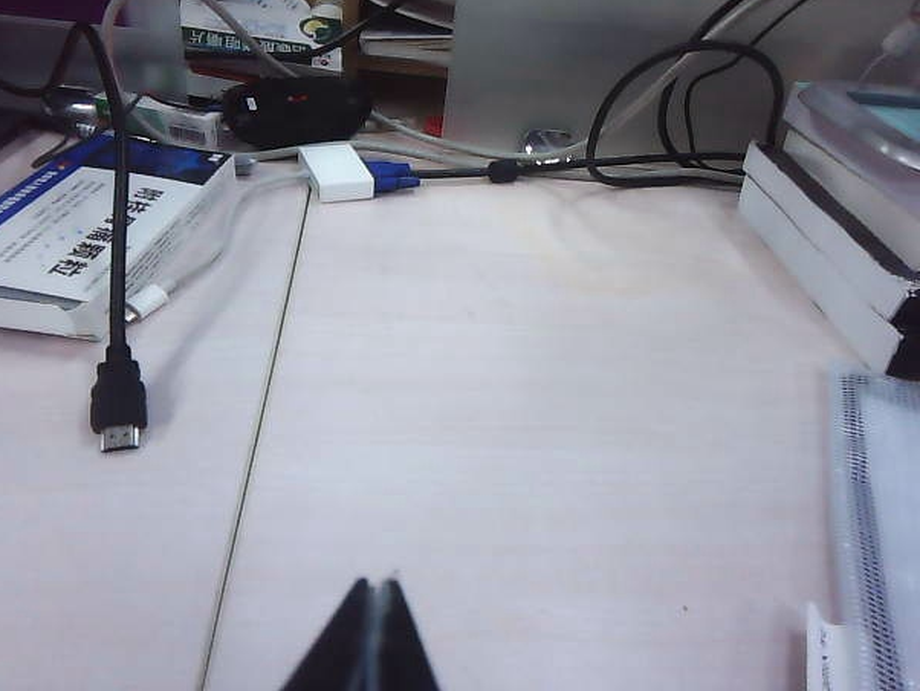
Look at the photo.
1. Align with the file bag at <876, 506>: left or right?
Hmm, right.
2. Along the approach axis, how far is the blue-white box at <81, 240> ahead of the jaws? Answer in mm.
Around 264 mm to go.
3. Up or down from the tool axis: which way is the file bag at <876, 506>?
You'd move down.
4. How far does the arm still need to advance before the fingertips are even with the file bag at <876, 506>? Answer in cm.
Looks like 16.0 cm.
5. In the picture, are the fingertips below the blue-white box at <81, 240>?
Yes.
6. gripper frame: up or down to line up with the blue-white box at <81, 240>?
It's down in the gripper's frame.
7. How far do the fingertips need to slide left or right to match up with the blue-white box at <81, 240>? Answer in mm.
177 mm to the left, approximately.
